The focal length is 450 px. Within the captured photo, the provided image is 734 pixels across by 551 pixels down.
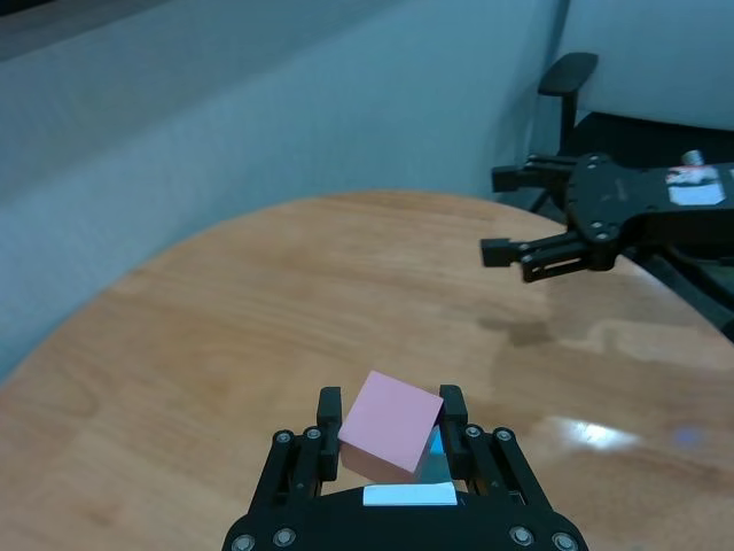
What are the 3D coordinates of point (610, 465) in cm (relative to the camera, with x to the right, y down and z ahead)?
(15.4, 11.4, 27.5)

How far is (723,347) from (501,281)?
0.533 feet

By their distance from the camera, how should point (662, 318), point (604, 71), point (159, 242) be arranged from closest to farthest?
point (662, 318) < point (159, 242) < point (604, 71)

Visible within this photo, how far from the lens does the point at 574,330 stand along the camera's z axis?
0.348 meters

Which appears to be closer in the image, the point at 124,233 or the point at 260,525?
the point at 260,525

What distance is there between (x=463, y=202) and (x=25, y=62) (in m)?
0.399

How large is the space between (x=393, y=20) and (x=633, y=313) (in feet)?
1.761

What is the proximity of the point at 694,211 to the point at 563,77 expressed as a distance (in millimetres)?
929

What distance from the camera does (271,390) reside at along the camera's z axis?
13.63 inches

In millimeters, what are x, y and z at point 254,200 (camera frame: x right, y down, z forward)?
(-138, -102, 575)

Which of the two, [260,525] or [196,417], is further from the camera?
[196,417]

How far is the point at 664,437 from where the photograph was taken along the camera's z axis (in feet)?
0.927

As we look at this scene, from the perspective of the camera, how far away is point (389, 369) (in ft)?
1.134

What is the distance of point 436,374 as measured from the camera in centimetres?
33.7

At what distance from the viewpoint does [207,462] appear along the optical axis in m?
0.312

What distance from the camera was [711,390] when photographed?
0.983 feet

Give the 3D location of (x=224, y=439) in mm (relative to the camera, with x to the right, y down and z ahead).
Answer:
(-99, 114, 323)

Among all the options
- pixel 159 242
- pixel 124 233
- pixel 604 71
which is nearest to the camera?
pixel 124 233

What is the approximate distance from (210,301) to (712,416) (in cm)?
40.0

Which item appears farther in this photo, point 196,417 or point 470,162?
point 470,162

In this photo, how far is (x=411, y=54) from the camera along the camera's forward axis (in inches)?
28.33

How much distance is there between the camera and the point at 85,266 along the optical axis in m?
0.437

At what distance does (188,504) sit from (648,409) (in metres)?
0.310
